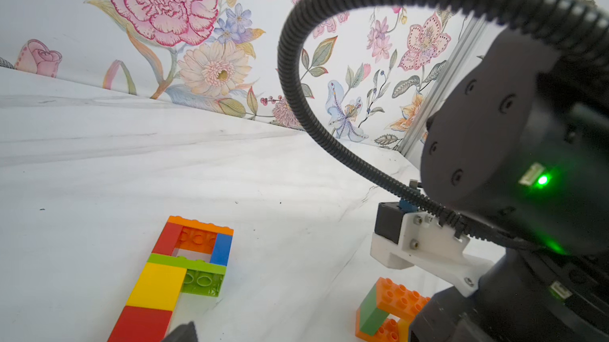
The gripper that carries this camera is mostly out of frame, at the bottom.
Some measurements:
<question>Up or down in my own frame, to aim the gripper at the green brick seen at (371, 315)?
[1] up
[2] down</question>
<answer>2</answer>
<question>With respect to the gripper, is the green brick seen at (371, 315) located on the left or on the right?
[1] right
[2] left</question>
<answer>1</answer>
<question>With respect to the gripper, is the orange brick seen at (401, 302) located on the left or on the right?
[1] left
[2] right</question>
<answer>2</answer>
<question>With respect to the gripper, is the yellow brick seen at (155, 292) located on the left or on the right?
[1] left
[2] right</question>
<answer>1</answer>
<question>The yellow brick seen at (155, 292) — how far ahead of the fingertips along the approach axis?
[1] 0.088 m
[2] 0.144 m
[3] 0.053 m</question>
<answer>1</answer>
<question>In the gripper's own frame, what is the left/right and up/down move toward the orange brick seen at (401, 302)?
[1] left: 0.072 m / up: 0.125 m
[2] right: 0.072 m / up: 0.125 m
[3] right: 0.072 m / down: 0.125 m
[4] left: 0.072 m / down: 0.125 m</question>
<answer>3</answer>
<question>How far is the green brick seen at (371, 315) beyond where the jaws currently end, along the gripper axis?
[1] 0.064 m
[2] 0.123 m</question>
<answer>2</answer>
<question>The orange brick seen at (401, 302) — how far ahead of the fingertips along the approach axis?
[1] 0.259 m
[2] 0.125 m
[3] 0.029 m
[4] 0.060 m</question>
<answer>2</answer>
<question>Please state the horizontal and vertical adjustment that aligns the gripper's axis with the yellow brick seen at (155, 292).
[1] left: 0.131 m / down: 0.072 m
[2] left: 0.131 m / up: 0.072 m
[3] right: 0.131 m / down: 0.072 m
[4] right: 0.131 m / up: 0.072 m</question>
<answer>1</answer>
